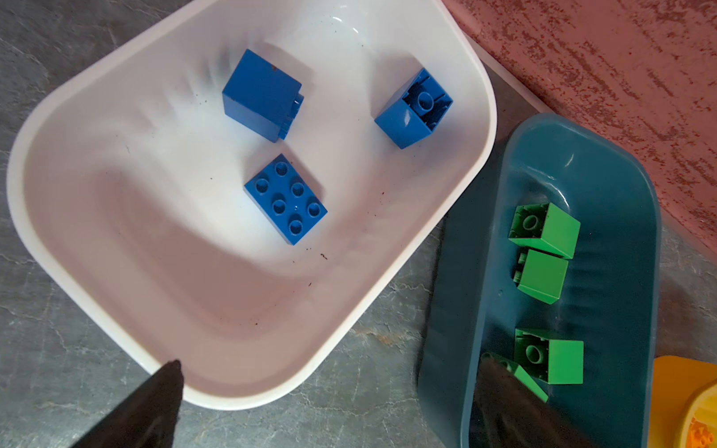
What's the depth to the point at [290, 131] in metres? 0.211 m.
Find the real distance, not the image one, between the point at [565, 208] and the point at [290, 131]. Measure in metres. 0.270 m.
Find the depth of the point at [418, 337]. Measure in metres. 0.251 m.
Which sits in front relative to the camera, the point at [565, 208] or the point at [226, 126]? The point at [226, 126].
